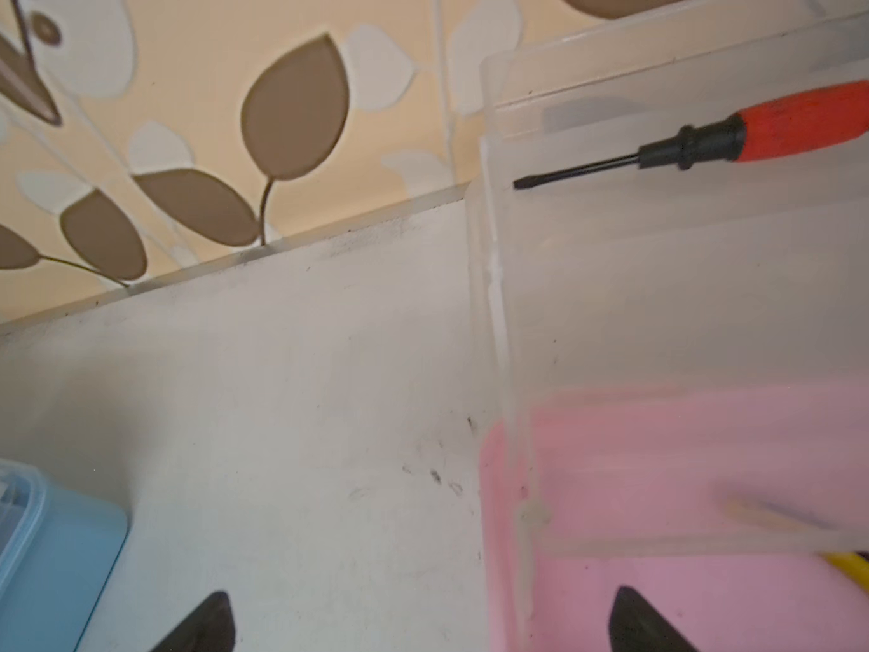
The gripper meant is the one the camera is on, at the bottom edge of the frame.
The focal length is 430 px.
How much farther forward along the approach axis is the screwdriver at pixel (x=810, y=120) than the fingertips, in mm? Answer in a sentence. Along where the gripper points, the separation between its tips and the screwdriver at pixel (x=810, y=120) is 140 millimetres.
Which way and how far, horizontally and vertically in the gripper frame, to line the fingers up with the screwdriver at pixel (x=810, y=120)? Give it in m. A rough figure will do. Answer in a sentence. The alignment correction needed for the screwdriver at pixel (x=810, y=120) in the end effector's frame is 0.16 metres to the right and 0.10 metres up.
